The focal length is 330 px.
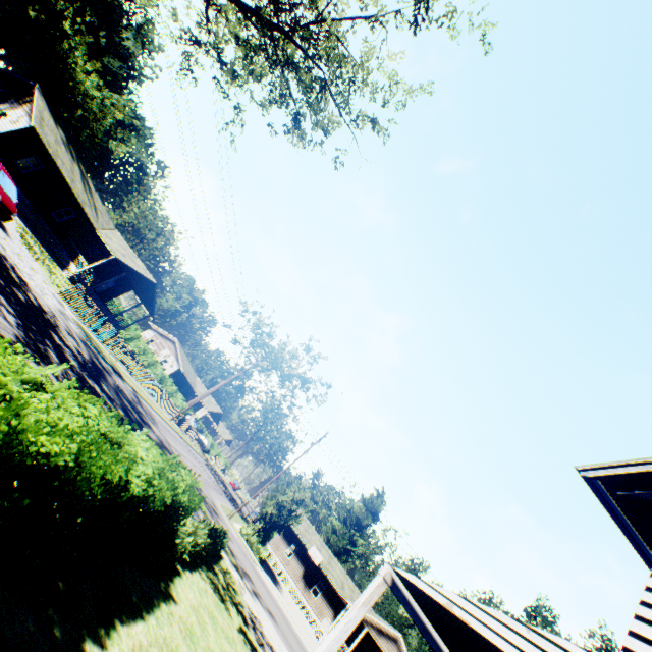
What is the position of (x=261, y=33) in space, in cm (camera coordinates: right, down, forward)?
(-324, -1467, 1633)

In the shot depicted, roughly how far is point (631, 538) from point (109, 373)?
74.6 ft

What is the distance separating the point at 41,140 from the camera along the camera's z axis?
2530cm

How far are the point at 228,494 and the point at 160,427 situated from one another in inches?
1151

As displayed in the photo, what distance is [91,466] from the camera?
3.69 metres

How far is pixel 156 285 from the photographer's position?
37.1 meters

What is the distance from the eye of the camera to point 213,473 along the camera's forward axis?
1859 inches

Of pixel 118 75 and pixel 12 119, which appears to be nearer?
pixel 12 119

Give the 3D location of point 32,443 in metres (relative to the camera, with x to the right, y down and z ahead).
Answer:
(-2.61, 1.04, 2.89)

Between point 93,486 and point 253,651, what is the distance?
12.2m

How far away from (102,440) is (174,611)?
20.4 ft

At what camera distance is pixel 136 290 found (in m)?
36.7

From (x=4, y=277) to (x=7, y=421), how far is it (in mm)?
13152

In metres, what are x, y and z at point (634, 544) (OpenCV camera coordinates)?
(6.02, 4.27, 6.37)

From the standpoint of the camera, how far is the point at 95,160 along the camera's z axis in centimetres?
7075

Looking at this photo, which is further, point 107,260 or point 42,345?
point 107,260

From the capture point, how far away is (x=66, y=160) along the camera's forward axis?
29359mm

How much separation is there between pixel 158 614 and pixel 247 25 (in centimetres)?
2369

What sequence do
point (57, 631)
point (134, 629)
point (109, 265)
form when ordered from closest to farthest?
point (57, 631) → point (134, 629) → point (109, 265)

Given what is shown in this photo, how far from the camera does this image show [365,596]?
26.0 ft

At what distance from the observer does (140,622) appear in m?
5.95

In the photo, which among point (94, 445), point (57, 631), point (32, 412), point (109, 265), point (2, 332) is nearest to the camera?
point (32, 412)

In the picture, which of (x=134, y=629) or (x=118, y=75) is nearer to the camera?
(x=134, y=629)
